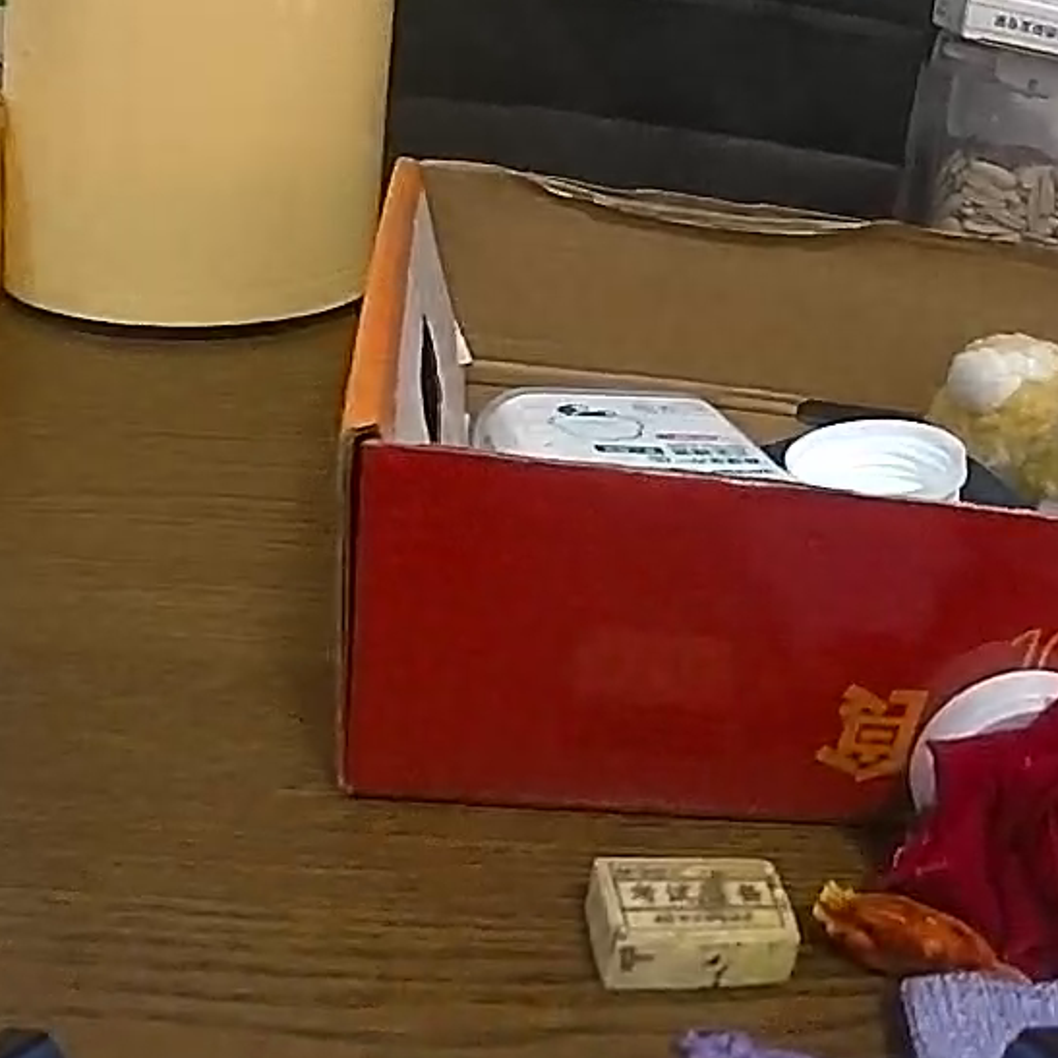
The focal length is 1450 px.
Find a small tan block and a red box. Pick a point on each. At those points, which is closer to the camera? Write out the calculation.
Small tan block: at (691, 925), depth: about 23.0 cm
Red box: at (931, 670), depth: about 25.4 cm
Compare the depths: 23.0 < 25.4
Closer: small tan block
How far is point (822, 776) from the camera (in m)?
0.268
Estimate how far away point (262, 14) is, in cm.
43.0
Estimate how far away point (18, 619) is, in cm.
31.2
